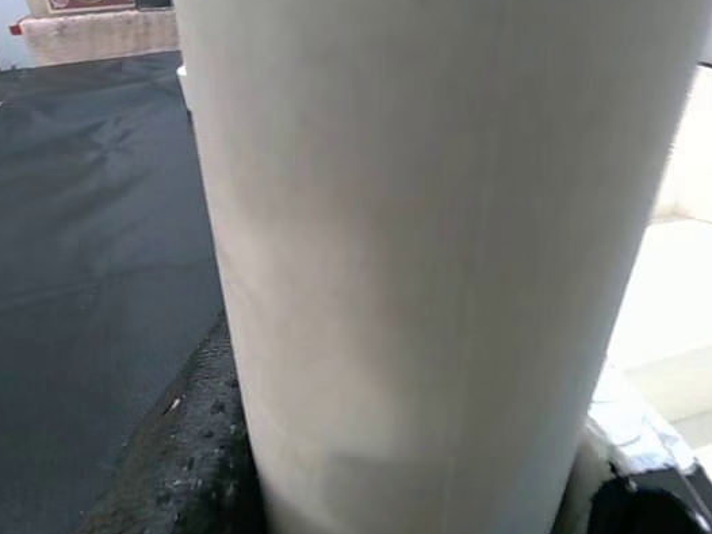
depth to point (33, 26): 47 in.
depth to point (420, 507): 2 in.
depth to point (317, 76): 2 in.
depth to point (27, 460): 9 in.
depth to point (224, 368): 3 in.
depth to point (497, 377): 2 in.
